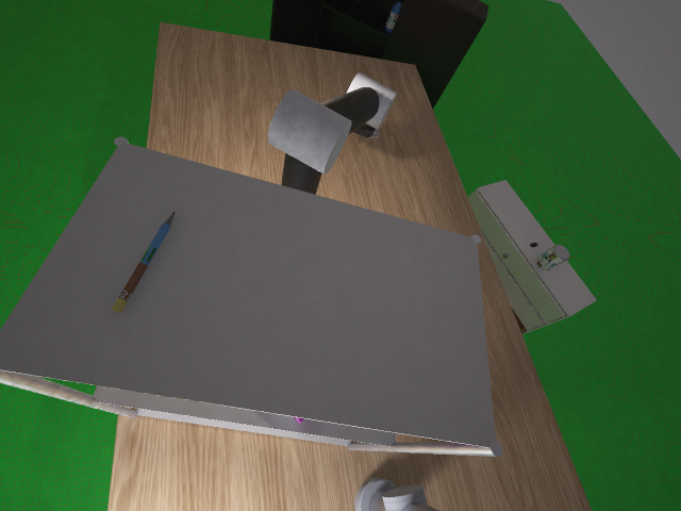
- What distance is point (359,503) from the camera at, in cm? Tell me briefly.
- It's about 76.3 centimetres away.
- Range to the pen at (142,266), in cm? Tell me briefly.
- Roughly 35.5 centimetres.
- Which one is more distant from the lens: point (78,349) or point (193,85)? Tell me briefly.
- Point (193,85), I'd say.
- Along the viewing direction, how far away is point (347,147), in cm? Tell me briefly.
- Estimated at 132.0 centimetres.
- How far into the scene is point (452,224), counting from the camera, in cm? Tell me briefly.
- I'd say 128.0 centimetres.
- Which one's nearer, point (392,125) or point (137,413)? Tell me briefly.
- The closer one is point (137,413).
